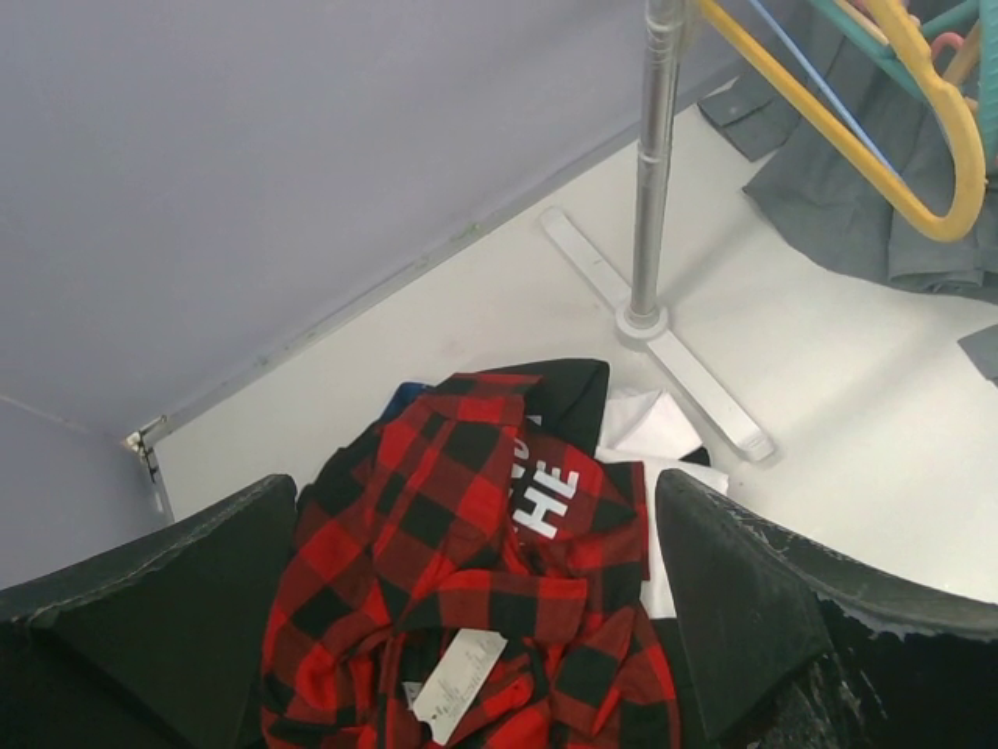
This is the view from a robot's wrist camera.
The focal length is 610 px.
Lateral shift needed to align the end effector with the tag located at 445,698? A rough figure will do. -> 4 cm to the left
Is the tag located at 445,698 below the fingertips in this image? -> yes
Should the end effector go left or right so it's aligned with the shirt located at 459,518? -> left
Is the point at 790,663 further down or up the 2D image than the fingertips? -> down
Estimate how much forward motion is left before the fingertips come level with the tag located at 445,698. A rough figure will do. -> roughly 4 cm
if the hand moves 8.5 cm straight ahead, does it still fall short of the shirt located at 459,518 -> yes
